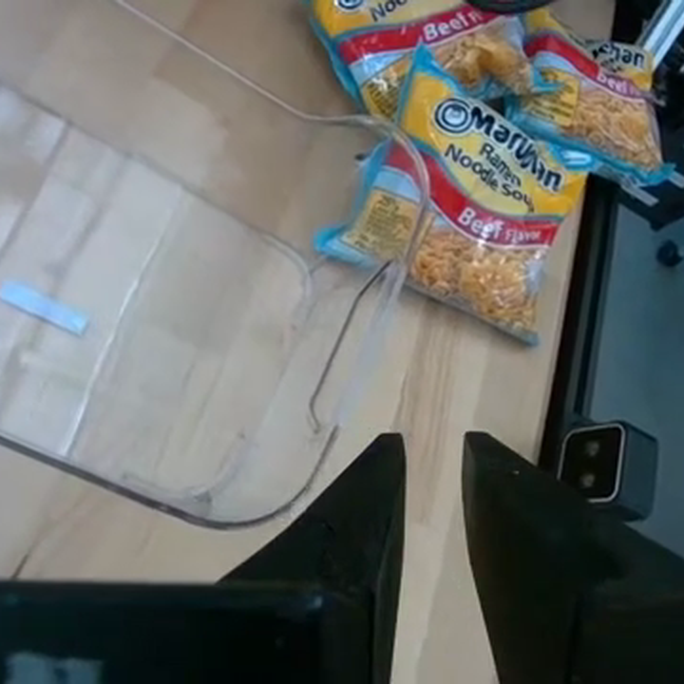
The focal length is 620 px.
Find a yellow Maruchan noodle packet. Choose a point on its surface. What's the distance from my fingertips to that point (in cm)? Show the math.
Where the fingertips would meet: at (429, 455), depth: about 11.0 cm
Yellow Maruchan noodle packet: at (508, 189), depth: about 33.8 cm
Ahead = object depth - fingertip depth = 33.8 - 11.0 = 22.8 cm
Right of the fingertips: about 6.5 cm
Down from the fingertips: about -10.7 cm
Total distance = sqrt(ahead^2 + right^2 + down^2) = sqrt(22.8^2 + 6.5^2 + (-10.7)^2) = 26.0 cm
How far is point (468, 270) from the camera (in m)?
0.343
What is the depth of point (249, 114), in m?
0.350
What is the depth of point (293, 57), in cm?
37.4
